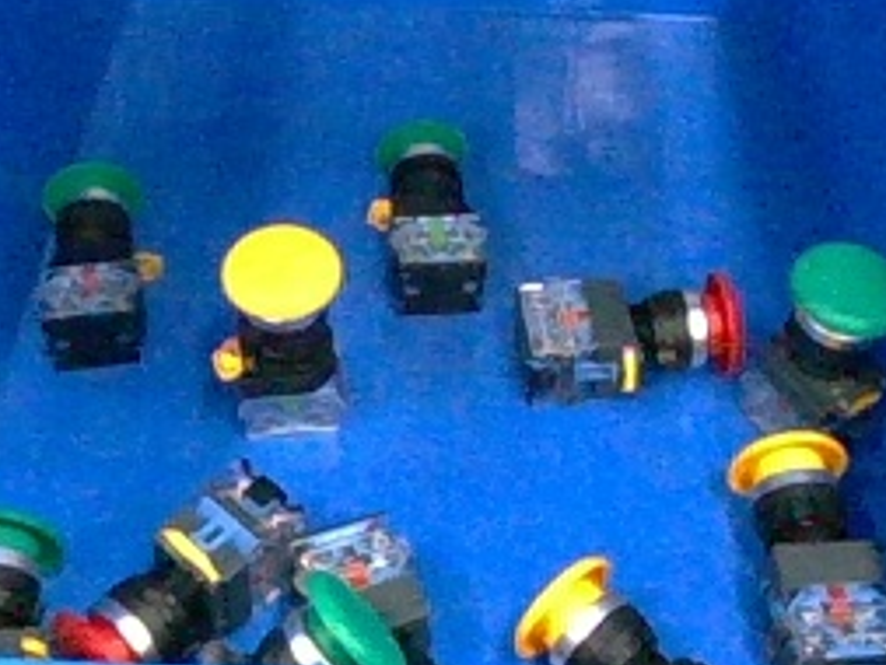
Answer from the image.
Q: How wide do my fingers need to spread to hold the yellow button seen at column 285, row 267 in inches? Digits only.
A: 1.6
